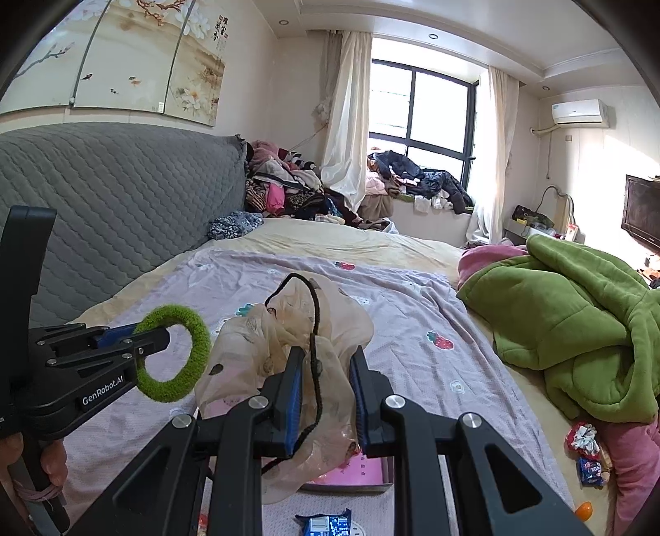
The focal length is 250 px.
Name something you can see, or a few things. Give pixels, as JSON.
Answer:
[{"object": "blue snack packet", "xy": [325, 525]}, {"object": "bunched green blanket", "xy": [578, 330]}]

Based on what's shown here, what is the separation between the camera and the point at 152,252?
0.813m

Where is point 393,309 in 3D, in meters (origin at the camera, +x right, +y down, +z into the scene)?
(0.183, 0.057, 0.690)

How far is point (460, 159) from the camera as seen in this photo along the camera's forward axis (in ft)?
9.195

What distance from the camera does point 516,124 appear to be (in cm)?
189.4

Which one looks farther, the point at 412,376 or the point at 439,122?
the point at 439,122

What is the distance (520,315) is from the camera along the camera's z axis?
53.1 cm

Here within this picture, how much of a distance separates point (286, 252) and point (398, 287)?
0.503 meters

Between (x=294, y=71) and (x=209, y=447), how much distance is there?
315.5 cm

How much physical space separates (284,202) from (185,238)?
929 millimetres

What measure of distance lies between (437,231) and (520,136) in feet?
5.734

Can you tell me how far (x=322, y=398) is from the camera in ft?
0.300

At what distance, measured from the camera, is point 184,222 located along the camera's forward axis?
1013 mm

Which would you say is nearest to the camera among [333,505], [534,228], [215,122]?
[333,505]

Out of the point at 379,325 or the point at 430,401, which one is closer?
the point at 430,401

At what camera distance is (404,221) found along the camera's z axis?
2.665 meters

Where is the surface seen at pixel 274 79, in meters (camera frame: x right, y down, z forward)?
(-0.588, -2.332, 2.071)

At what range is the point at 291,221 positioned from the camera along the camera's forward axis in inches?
63.88
